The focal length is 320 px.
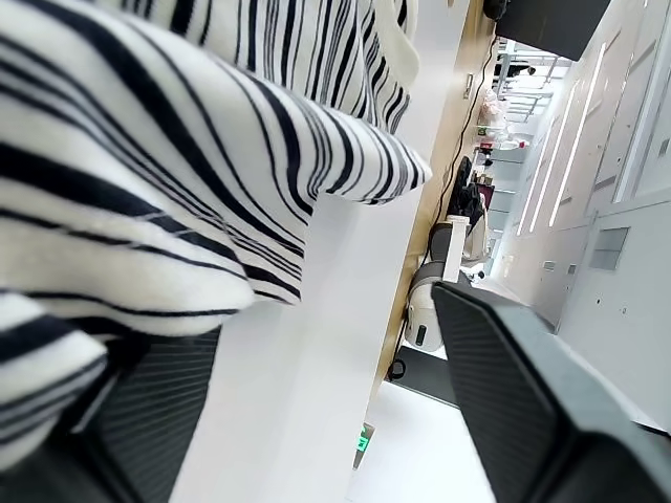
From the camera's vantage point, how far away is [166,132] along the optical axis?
6.5 centimetres

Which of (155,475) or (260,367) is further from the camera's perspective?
(260,367)

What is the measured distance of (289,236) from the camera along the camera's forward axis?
110 mm

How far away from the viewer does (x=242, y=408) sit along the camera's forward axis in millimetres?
134

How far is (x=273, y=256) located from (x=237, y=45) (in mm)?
59

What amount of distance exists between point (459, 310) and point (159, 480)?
7.9cm

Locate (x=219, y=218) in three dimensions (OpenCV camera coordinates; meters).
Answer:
(-0.030, -0.014, 0.085)

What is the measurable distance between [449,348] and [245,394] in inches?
3.43

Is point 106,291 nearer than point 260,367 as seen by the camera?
Yes

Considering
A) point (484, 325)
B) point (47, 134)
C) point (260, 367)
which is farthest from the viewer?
point (260, 367)

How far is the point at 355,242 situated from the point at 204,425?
0.132 metres

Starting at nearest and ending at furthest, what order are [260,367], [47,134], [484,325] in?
[47,134] < [484,325] < [260,367]

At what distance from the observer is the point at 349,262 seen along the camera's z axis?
0.669ft

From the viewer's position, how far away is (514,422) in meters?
0.062

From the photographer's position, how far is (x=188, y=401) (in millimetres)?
78

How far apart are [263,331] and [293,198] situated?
5.9 centimetres

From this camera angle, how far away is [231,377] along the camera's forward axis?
0.395 ft

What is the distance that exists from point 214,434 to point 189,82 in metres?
0.116

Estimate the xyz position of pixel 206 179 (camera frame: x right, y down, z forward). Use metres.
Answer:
(-0.030, -0.022, 0.076)

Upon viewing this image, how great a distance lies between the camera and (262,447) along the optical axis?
0.162 m

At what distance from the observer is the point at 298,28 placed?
9.4 centimetres

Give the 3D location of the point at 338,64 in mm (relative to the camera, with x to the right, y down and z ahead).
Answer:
(2, -73, 112)
